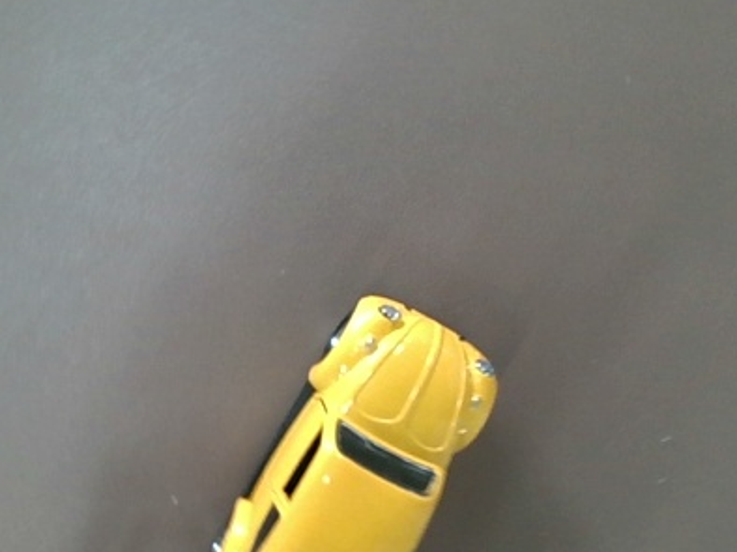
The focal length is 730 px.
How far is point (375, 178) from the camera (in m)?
0.20
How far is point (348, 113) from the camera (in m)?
0.20
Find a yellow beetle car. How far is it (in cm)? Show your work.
Pixel: (330, 519)
Edge pixels: (271, 450), (422, 534)
Size in pixels = √((422 - 271)² + (534 - 450)²) = 173 px
Actual size ≈ 4.6 cm
Depth = focal length × actual size / size in pixels = 730 × 4.6 / 173 = 19.4 cm
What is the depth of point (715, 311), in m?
0.22
